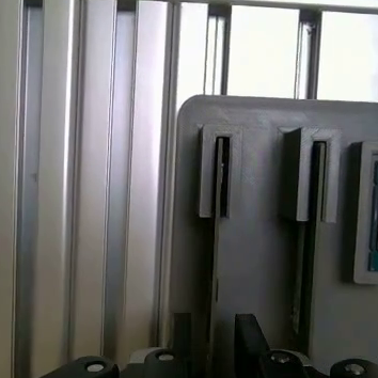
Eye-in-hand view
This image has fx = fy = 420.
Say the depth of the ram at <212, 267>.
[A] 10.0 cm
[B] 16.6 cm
B
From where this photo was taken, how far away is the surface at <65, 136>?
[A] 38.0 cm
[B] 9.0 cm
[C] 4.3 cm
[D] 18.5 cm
D
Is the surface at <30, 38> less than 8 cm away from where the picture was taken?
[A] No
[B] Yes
A
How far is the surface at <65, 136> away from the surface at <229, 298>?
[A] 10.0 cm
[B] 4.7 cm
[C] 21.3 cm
A
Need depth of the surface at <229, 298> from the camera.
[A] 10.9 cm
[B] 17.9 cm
B
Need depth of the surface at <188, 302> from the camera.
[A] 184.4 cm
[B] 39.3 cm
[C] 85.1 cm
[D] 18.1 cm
D
